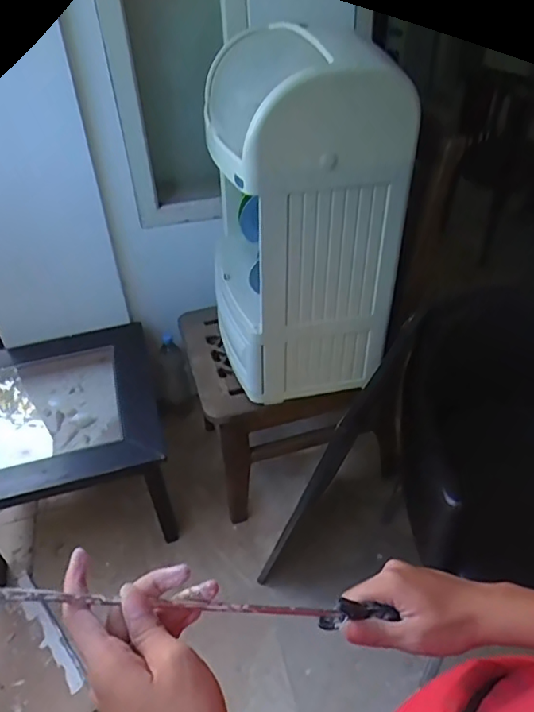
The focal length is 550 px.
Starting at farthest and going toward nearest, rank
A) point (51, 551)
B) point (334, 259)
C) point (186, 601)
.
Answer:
1. point (51, 551)
2. point (334, 259)
3. point (186, 601)

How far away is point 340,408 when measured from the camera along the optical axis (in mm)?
1427

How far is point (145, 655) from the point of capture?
316 mm

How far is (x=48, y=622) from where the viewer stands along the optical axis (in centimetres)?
133.4

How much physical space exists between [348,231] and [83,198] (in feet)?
2.465

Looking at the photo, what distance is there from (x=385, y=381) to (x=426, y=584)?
95.3 cm

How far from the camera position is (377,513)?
5.211ft

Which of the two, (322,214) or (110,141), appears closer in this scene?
(322,214)

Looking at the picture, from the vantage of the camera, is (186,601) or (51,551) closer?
(186,601)

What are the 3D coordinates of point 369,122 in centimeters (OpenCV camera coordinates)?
(16.7, -37.9, 89.6)

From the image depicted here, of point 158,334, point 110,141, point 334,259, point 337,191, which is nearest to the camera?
point 337,191

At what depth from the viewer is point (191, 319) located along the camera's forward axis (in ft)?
5.069

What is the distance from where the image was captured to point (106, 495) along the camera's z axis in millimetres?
1557

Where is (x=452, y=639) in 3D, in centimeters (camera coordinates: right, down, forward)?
(14.0, 21.4, 41.6)

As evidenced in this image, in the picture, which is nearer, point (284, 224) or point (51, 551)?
point (284, 224)

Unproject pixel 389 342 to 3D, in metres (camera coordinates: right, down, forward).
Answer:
(0.283, -0.032, 1.269)

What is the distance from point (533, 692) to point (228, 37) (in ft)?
4.626

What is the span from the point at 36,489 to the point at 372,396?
839 mm

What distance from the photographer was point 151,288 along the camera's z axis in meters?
1.639

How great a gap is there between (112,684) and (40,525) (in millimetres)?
1426

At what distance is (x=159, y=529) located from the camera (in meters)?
1.513

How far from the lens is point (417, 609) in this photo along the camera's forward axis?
42.5 cm

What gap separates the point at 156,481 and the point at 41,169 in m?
0.855
